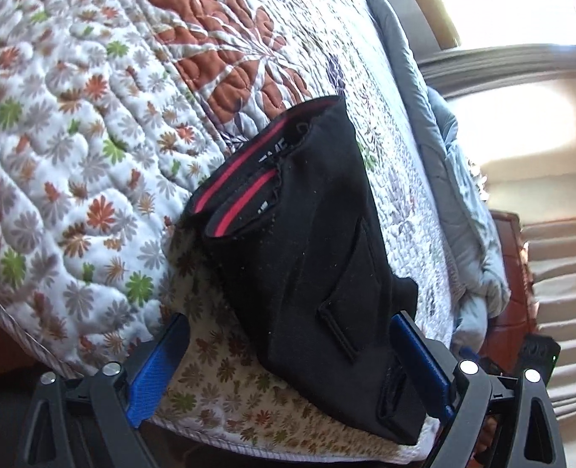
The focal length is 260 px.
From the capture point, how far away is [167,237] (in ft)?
0.38

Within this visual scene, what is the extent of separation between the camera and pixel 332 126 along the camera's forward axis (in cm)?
15.7

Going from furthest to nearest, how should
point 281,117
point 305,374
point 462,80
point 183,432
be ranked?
point 462,80
point 281,117
point 305,374
point 183,432

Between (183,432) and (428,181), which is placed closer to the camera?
(183,432)

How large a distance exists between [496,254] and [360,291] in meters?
1.33

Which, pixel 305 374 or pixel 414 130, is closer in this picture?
pixel 305 374

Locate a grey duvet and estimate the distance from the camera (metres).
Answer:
[458,207], 0.906 metres

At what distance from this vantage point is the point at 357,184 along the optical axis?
0.649 feet

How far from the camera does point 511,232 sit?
1403mm

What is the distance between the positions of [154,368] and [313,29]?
0.43 meters

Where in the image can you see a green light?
(555, 358)

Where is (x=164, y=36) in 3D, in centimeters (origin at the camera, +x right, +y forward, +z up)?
(-8.0, 11.6, 13.0)

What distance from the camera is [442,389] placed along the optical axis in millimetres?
61

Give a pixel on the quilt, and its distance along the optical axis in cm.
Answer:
(79, 144), 8.3 cm

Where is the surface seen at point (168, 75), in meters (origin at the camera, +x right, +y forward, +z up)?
(-0.072, 0.122, 0.096)

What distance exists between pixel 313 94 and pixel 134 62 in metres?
0.20

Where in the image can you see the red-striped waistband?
(239,195)

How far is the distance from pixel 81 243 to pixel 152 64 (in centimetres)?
10.9

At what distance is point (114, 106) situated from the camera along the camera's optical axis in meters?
0.10

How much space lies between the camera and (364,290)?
8.73 inches

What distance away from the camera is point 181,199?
0.13 meters
